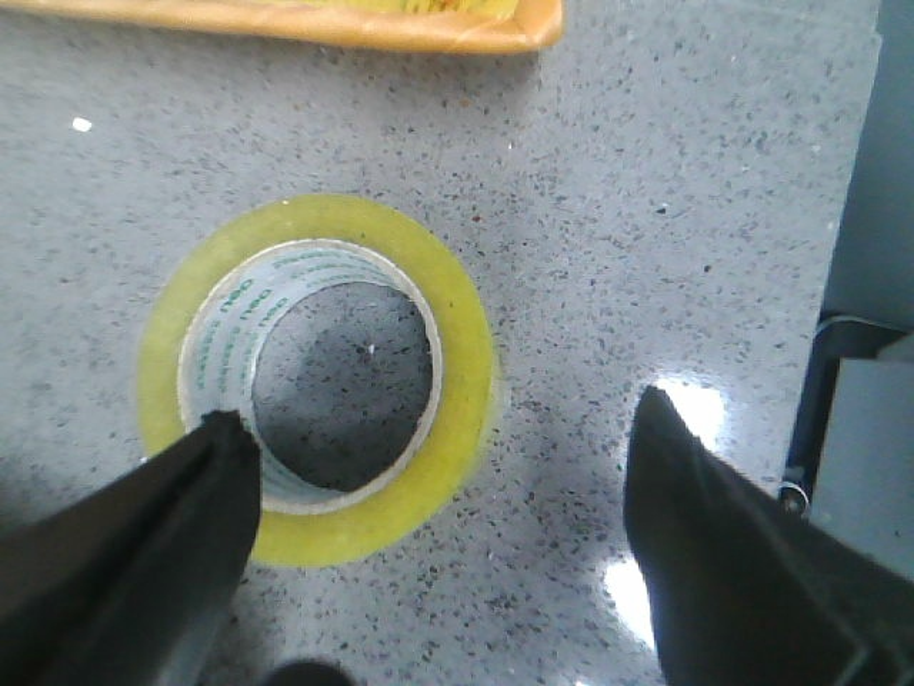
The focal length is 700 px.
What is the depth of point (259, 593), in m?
0.248
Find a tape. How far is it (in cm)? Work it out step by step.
Pixel: (300, 246)
Edge pixels: (195, 249), (448, 498)
Size in pixels = √((448 - 195)² + (498 - 249)²) = 355 px
Real size ≈ 11.1 cm
Distance = focal length × real size / size in pixels = 700 × 11.1 / 355 = 21.9 cm
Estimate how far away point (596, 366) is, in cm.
24.7
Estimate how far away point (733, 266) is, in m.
0.247
